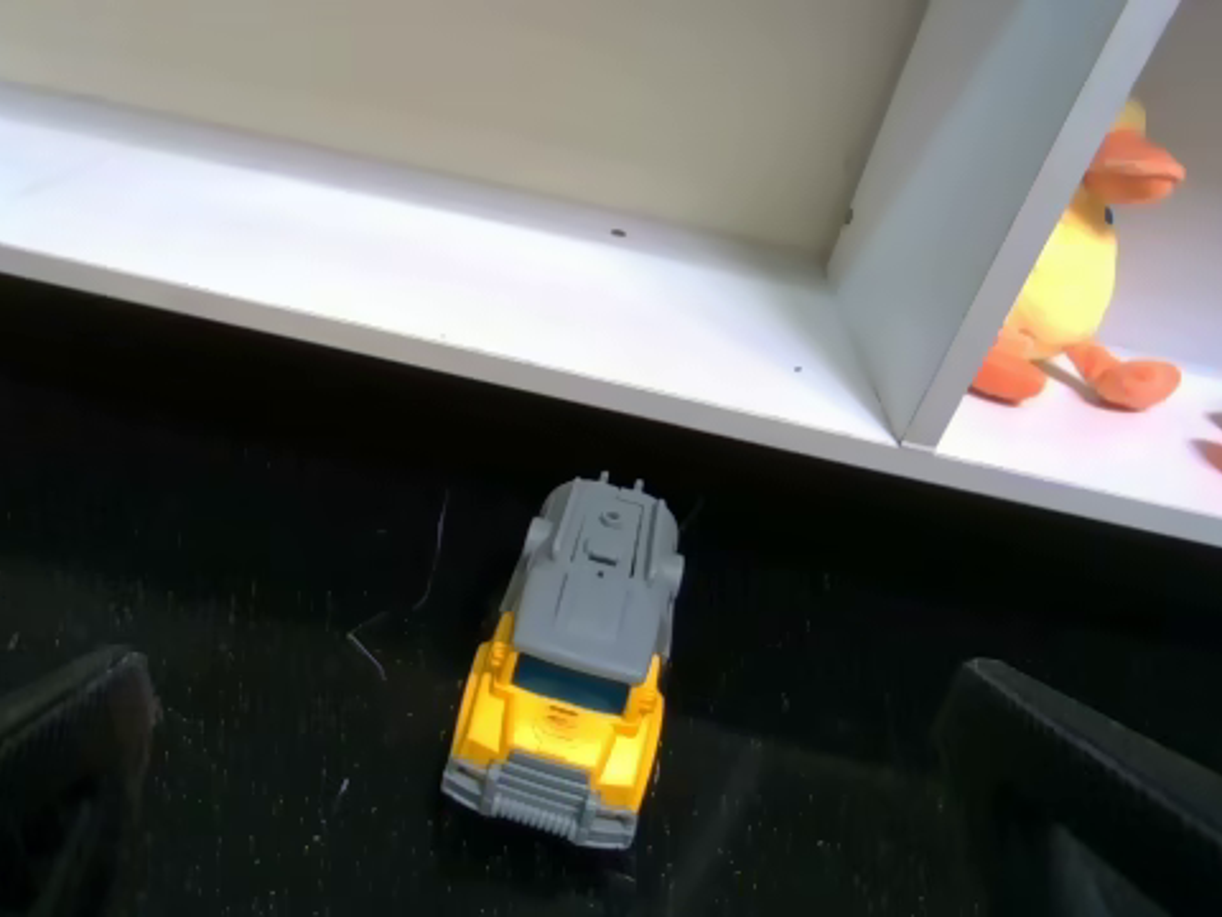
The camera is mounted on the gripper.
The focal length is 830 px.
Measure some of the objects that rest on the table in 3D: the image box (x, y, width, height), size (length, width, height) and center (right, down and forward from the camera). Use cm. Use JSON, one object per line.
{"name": "yellow gray toy truck", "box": [443, 476, 239, 372], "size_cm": [9.0, 5.4, 7.0], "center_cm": [-1.4, 6.3, 25.4]}

